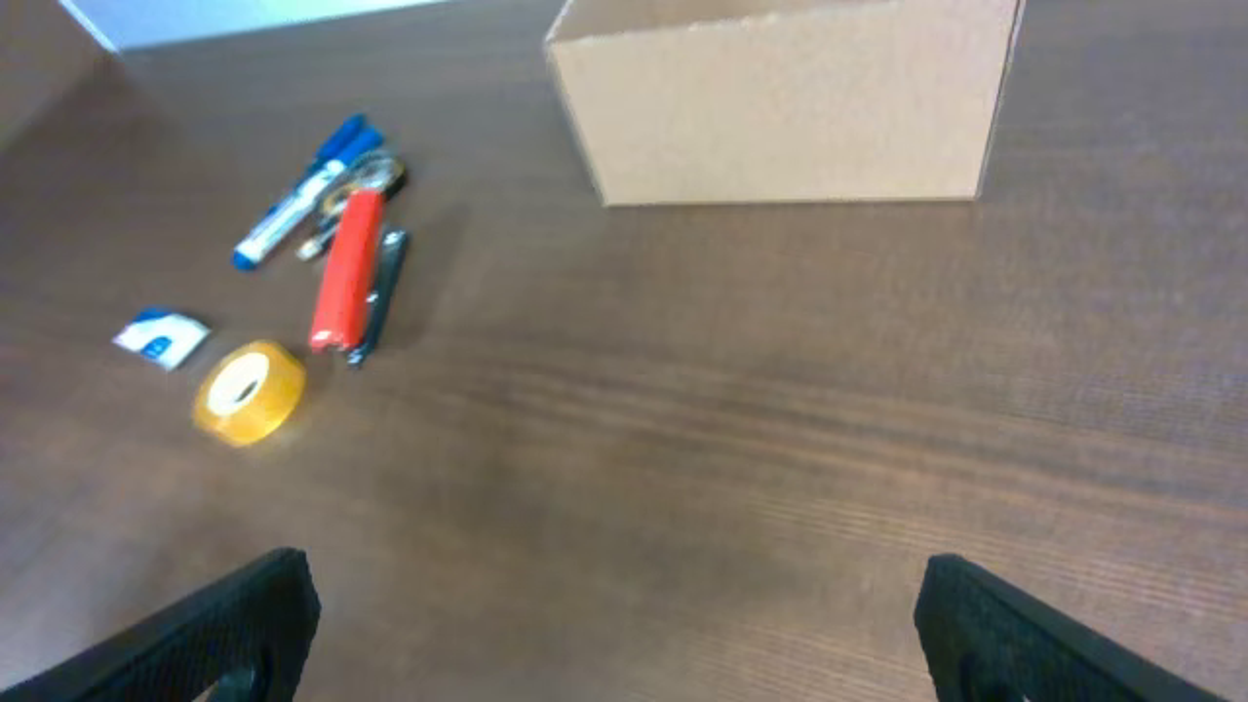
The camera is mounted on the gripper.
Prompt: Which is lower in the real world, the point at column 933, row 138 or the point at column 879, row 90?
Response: point at column 933, row 138

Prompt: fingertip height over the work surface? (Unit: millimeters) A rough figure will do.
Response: 148

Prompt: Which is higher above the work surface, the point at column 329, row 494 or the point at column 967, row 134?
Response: point at column 967, row 134

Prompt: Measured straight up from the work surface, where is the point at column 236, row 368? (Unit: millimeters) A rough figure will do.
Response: 18

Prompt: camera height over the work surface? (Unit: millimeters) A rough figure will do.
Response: 242

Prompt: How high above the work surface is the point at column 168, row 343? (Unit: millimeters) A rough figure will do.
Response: 15

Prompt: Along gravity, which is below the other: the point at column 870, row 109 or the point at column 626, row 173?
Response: point at column 626, row 173

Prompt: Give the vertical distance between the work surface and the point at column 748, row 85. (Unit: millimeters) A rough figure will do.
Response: 72

